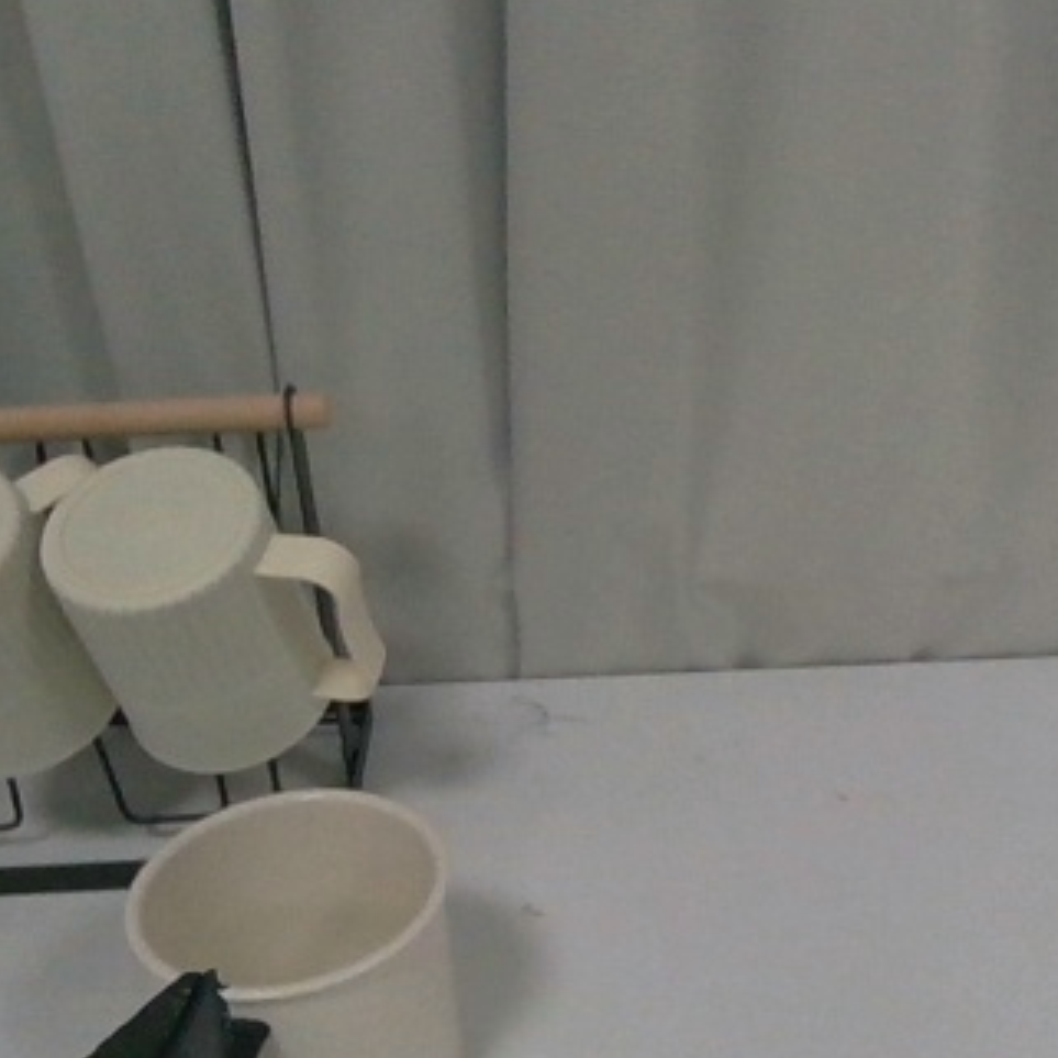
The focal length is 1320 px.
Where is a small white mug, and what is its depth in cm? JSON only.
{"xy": [173, 568], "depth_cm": 42.4}
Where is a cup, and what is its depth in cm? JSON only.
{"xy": [304, 898], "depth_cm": 44.6}
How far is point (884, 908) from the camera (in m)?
0.50
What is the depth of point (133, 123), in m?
0.47
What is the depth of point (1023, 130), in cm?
50.0
